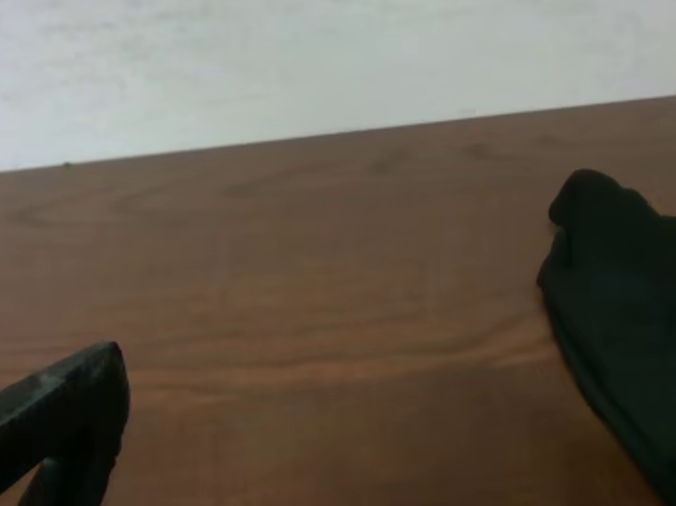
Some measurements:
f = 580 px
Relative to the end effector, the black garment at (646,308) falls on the right.
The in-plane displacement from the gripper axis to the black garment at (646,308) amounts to 5 in to the right and 5 in down.
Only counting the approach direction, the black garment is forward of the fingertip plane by 7 in.
